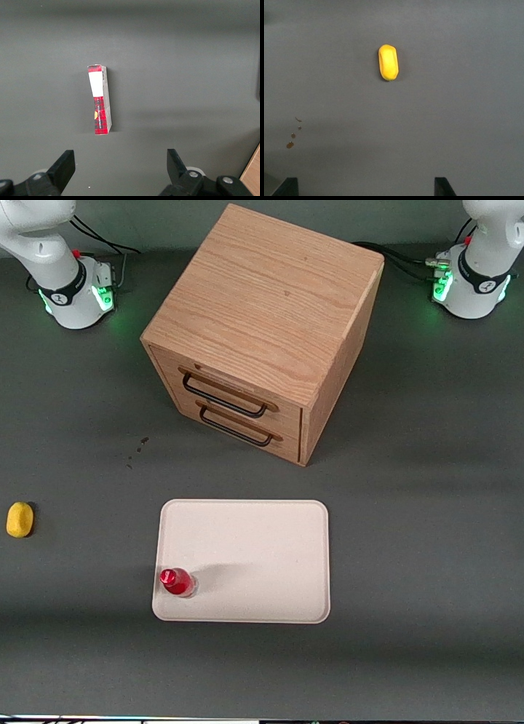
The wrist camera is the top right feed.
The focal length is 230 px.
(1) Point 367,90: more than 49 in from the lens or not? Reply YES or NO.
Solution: NO
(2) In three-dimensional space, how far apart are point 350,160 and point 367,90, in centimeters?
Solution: 19.0 cm
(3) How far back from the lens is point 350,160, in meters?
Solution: 0.602 m
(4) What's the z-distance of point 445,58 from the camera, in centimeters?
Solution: 57.8 cm
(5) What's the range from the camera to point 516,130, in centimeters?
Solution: 63.9 cm
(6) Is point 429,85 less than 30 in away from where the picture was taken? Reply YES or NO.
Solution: YES
